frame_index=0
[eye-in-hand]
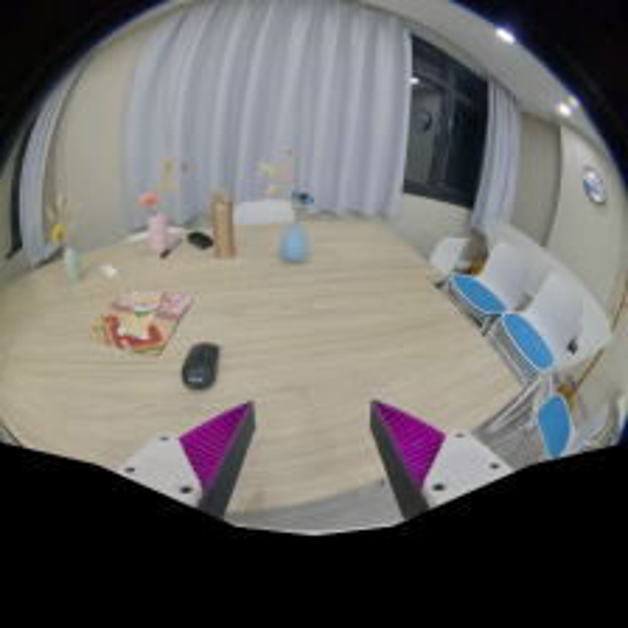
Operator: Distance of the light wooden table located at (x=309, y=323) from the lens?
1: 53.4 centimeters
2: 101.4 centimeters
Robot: 1
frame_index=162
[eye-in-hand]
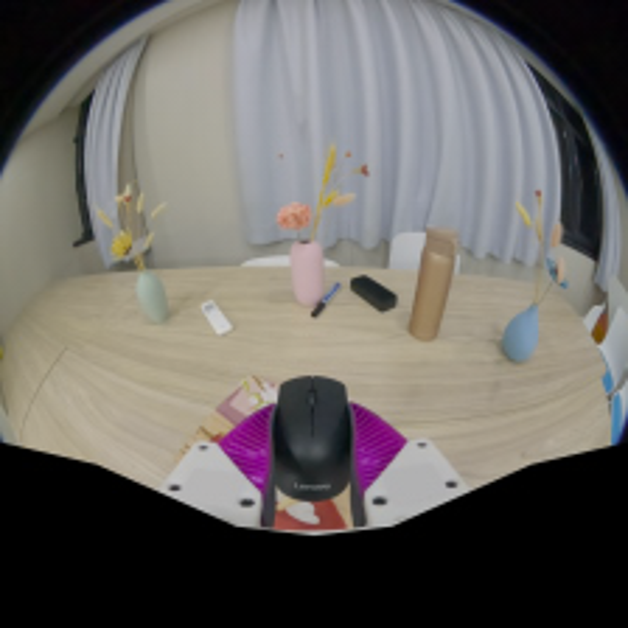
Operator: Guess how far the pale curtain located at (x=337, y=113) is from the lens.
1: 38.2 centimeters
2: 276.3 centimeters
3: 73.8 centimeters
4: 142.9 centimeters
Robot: 3
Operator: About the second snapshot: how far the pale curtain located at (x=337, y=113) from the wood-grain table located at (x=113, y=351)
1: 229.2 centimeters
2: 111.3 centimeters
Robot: 2
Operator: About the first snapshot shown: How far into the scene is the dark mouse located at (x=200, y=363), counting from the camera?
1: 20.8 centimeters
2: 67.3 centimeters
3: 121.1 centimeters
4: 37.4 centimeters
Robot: 4
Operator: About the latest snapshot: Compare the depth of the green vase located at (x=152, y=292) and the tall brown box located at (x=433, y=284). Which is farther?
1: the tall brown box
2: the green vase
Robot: 2
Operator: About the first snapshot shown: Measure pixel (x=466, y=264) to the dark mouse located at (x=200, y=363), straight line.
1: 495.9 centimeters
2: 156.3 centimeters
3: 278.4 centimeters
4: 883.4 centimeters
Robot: 3
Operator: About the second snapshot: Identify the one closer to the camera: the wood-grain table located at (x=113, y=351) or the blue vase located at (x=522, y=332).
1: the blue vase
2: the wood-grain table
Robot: 1
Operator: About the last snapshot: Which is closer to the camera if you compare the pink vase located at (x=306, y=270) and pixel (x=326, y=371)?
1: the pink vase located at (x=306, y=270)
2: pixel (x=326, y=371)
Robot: 2
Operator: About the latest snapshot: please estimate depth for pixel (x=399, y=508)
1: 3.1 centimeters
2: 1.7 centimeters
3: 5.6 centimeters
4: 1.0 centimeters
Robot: 3
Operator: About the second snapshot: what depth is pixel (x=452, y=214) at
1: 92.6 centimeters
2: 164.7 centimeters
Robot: 1
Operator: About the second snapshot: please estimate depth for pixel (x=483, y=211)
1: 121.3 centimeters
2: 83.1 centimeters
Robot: 2
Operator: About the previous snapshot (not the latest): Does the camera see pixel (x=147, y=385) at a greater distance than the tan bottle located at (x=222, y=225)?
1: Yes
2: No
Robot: 2
